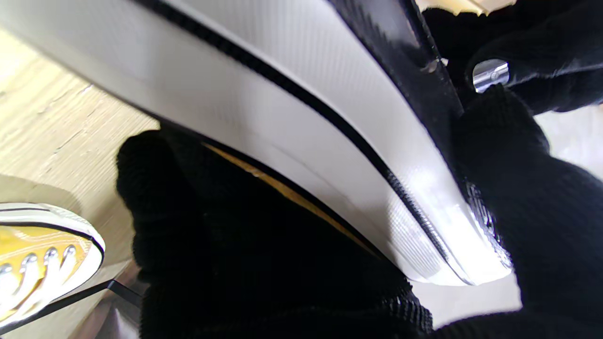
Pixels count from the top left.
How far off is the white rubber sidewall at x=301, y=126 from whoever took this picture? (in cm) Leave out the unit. 6.3
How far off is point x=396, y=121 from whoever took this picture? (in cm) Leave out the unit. 6.7
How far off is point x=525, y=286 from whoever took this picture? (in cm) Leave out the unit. 6.6
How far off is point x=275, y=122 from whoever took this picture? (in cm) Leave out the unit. 6.2
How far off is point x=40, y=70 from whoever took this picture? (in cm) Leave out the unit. 14.2
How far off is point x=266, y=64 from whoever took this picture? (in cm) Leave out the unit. 5.4
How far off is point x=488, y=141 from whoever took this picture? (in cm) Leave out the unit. 7.4
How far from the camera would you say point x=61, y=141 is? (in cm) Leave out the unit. 18.2
